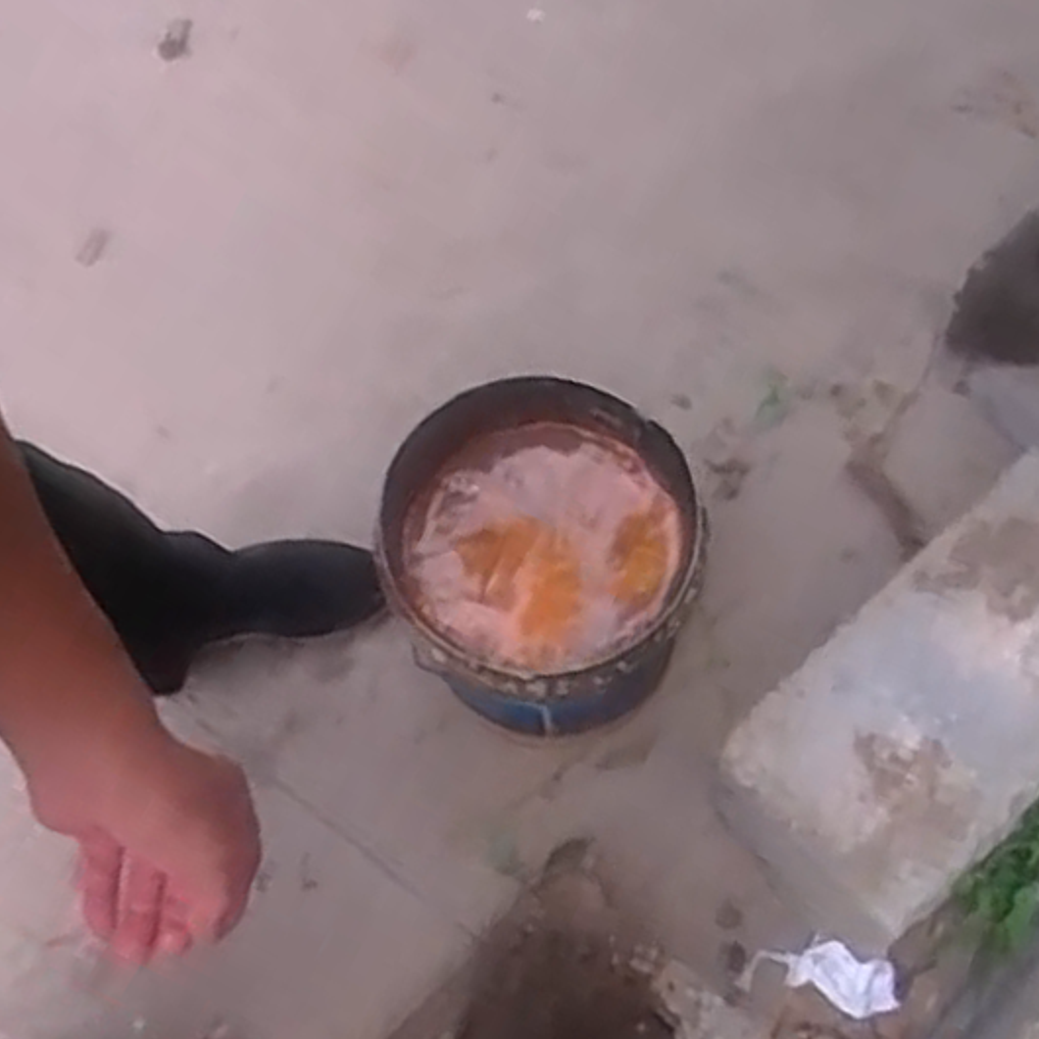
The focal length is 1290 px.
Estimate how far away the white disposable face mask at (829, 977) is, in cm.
107.6
